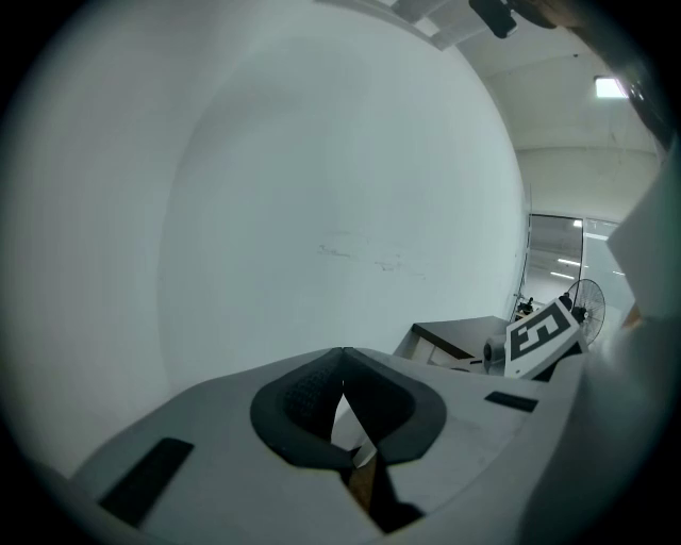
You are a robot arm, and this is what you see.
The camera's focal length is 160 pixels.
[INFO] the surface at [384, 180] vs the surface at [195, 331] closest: The surface at [195, 331].
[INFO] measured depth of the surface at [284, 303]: 26.3 cm.
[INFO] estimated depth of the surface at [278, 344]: 26.7 cm.
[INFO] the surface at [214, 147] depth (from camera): 16.0 cm.
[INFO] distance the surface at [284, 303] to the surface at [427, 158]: 48.6 cm.
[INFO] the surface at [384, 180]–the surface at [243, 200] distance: 26.5 cm.
